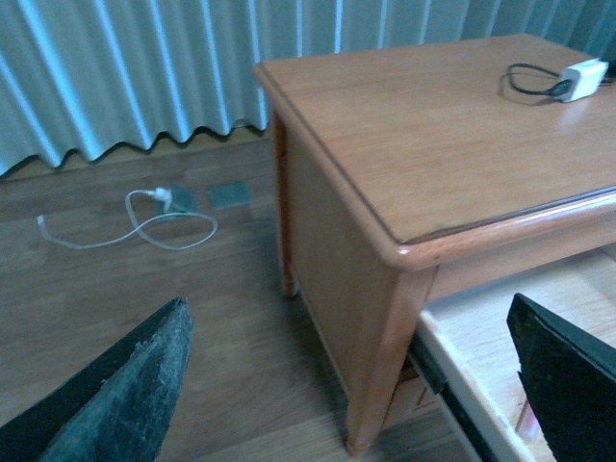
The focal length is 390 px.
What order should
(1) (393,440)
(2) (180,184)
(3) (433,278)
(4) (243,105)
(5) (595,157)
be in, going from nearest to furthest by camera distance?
(3) (433,278) < (5) (595,157) < (1) (393,440) < (2) (180,184) < (4) (243,105)

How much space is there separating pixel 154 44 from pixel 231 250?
0.69m

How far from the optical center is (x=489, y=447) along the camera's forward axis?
1.032 feet

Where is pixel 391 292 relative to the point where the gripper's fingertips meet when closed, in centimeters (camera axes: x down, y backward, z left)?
(2.7, -21.5, -5.9)

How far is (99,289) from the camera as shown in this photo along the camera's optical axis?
2.977 ft

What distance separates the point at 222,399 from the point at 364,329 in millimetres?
431

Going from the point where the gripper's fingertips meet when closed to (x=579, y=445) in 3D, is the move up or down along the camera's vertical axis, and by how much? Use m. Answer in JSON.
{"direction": "down", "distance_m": 0.023}

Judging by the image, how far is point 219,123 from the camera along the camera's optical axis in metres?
1.40

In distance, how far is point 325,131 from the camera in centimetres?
39.5

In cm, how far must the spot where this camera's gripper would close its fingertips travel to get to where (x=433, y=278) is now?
23.8

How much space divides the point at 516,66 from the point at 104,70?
1.15m

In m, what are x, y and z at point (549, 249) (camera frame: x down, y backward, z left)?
(0.013, -0.364, -0.231)

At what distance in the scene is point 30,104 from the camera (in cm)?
113.8

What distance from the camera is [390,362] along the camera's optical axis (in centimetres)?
40.2

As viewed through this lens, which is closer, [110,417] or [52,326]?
[110,417]

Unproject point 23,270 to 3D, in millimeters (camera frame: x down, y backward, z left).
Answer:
(86, -949, 709)

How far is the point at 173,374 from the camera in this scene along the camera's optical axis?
91 millimetres

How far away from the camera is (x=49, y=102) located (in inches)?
45.74

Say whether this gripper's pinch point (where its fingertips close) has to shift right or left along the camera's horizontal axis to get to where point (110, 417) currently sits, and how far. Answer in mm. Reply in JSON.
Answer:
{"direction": "left", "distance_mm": 46}

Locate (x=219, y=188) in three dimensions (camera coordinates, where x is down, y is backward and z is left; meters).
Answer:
(-0.153, -1.215, 0.277)

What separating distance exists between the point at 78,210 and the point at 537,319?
4.176 feet

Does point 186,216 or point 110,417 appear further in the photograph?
point 186,216

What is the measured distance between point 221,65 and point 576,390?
139.1 cm

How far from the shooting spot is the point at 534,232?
30.4 cm

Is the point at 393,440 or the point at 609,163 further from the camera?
the point at 393,440

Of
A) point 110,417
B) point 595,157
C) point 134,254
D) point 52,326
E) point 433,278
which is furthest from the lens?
point 134,254

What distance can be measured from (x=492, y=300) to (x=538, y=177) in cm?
19.8
